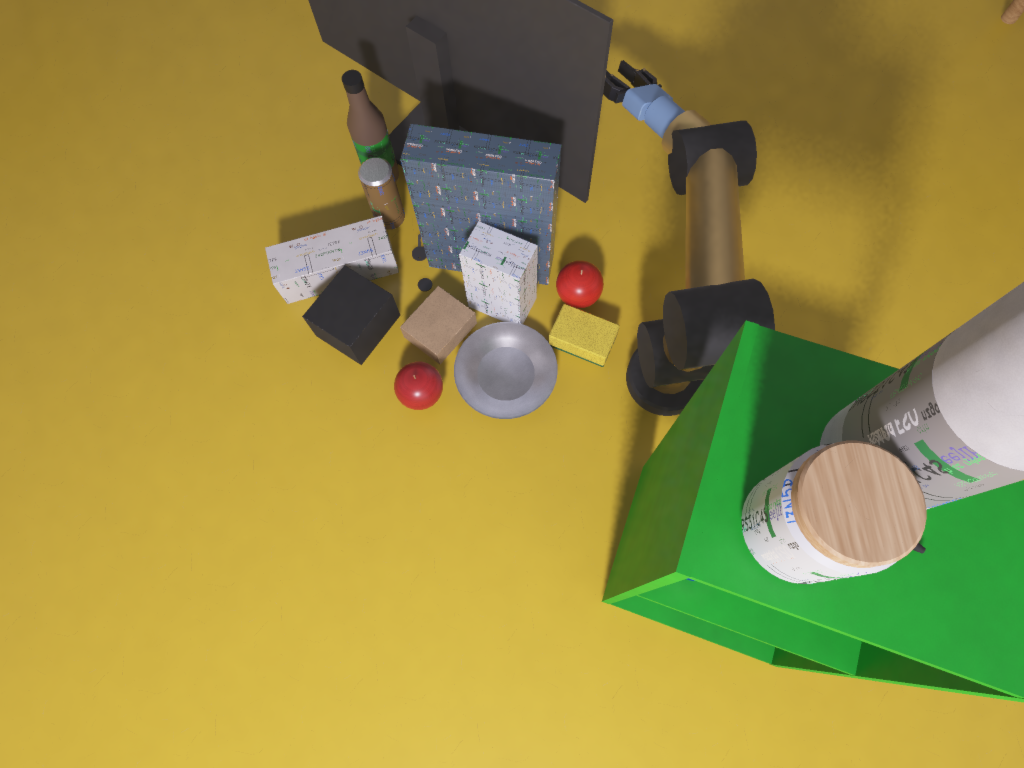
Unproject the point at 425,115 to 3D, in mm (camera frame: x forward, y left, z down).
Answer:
(1165, 144, -447)

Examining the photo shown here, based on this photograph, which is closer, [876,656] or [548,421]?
[876,656]

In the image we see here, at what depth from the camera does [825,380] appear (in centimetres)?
54.3

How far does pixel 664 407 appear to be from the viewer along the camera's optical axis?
105.6 cm

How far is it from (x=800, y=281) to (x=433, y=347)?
615 millimetres

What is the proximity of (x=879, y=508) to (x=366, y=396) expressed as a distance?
2.740 ft

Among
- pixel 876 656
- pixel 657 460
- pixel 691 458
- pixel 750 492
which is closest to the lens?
pixel 750 492

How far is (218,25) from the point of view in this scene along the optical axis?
1.372m

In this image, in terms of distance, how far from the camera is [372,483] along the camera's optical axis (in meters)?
1.061

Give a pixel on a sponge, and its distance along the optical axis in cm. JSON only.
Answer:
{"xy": [583, 335], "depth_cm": 109.2}

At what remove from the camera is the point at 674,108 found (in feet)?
3.454

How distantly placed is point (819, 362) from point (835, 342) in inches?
25.17

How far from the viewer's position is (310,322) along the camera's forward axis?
1.073 m

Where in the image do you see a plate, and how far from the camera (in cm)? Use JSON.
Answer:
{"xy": [505, 370], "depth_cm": 111.4}

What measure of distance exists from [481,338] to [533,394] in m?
0.125

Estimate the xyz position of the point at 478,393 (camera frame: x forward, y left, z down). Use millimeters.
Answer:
(1097, 53, 15)

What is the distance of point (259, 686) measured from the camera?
0.970 m

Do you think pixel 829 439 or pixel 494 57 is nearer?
pixel 829 439

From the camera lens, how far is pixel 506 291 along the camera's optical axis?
3.396 ft
